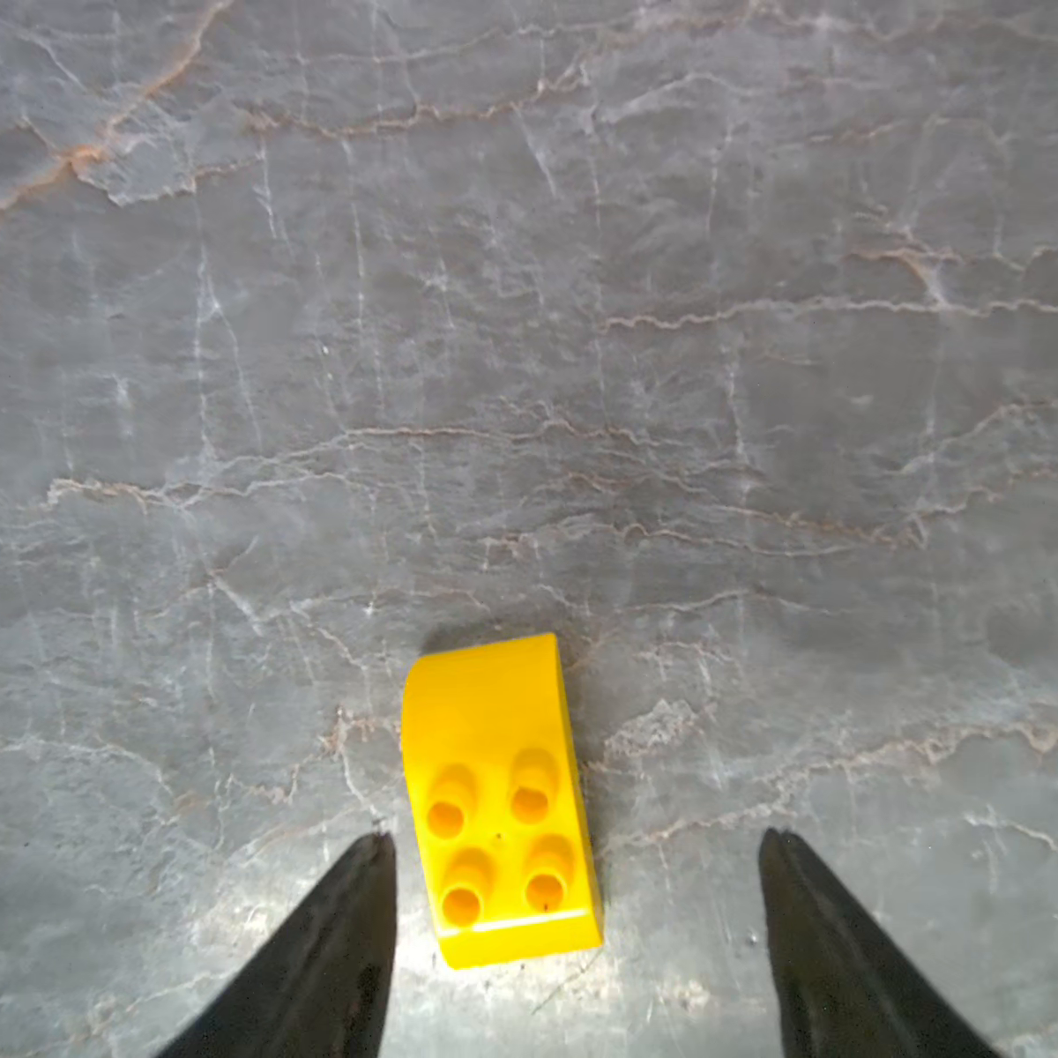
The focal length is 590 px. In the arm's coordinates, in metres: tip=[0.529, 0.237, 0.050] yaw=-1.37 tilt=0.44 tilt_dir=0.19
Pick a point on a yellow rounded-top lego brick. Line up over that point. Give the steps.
Yellow rounded-top lego brick: pixel (496, 796)
Going straight down, the gripper lands at: (583, 808)
Gap right in the image ~ -0.017 m
Gap up in the image ~ 0.002 m
Image right, in the arm's axes = (cos(yaw), sin(yaw)) = (cos(-1.37), sin(-1.37)) = (0.199, -0.980)
Image up, in the arm's axes = (-sin(yaw), cos(yaw)) = (0.980, 0.199)
Move = gap right * image right + gap up * image up = -0.017 * (0.199, -0.980) + 0.002 * (0.980, 0.199) = (-0.001, 0.017) m
Goal = tip + move = (0.529, 0.237) + (-0.001, 0.017) = (0.528, 0.254) m
Distance to move = sqrt((-0.001)**2 + 0.017**2) = 0.017 m
Lined up already (within 0.02 m)? 0.017 < 0.02, so yes
